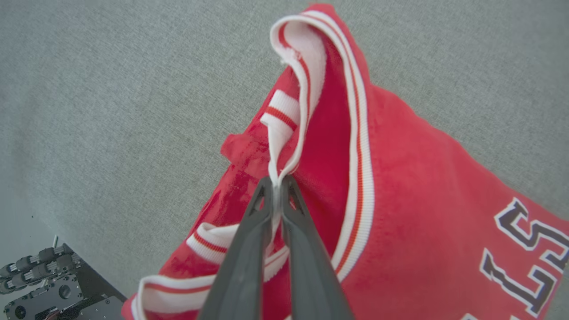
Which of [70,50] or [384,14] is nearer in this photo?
[384,14]

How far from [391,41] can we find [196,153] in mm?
163

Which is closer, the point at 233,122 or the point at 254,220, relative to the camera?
the point at 254,220

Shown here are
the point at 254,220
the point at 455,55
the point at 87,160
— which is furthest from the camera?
the point at 87,160

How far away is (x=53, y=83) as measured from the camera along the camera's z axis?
178 millimetres

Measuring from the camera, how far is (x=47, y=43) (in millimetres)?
180

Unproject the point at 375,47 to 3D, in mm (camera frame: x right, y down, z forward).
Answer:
(64, -91, 153)

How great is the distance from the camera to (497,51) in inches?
5.84

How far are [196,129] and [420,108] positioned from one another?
159 mm

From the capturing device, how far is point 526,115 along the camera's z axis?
0.142 meters

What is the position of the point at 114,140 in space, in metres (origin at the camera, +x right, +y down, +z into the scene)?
(-0.136, -0.028, 0.168)

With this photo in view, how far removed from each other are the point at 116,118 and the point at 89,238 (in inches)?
3.96

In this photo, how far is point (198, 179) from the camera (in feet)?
0.521

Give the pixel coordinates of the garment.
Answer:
[400, 186]

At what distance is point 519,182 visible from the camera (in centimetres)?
13.8

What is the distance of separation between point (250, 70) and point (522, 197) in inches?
8.15

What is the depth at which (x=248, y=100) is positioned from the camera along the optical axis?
0.157 meters

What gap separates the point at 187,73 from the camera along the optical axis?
0.161m
